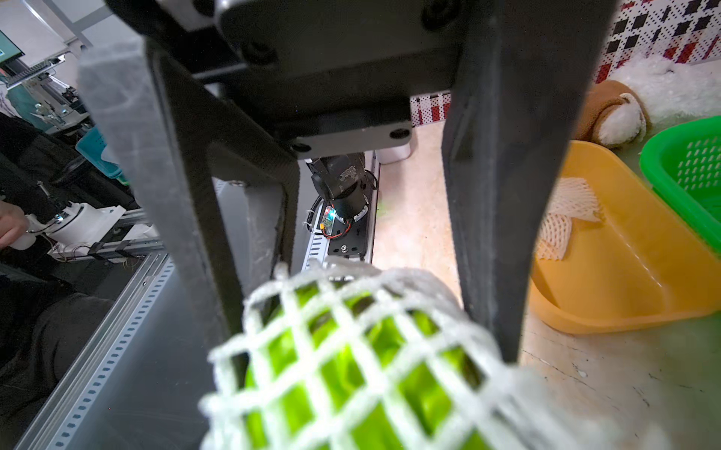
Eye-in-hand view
Tell me the along-axis distance from the gripper's tips to the orange tray at (624, 272). (in cm)
about 18.6 centimeters
Sideways adjustment for the orange tray at (624, 272) (cm)?
31.2 centimeters right
